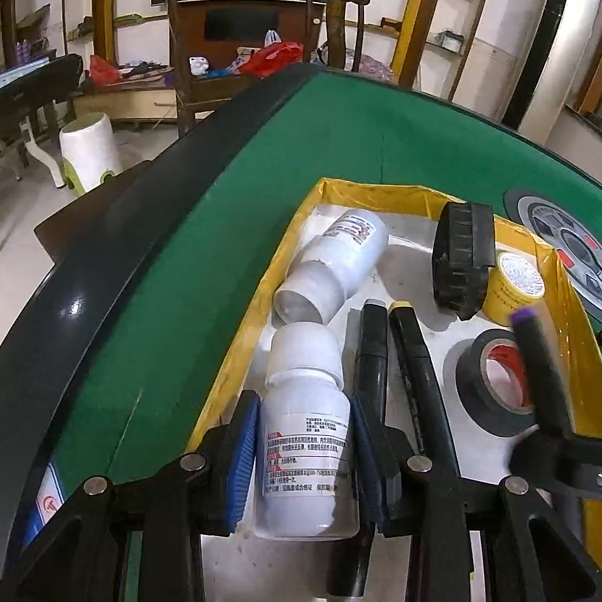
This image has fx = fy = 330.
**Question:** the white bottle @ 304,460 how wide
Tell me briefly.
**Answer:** Around 2.8 centimetres across.

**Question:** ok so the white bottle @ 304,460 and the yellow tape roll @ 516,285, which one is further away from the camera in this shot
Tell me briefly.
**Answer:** The yellow tape roll is the farther one.

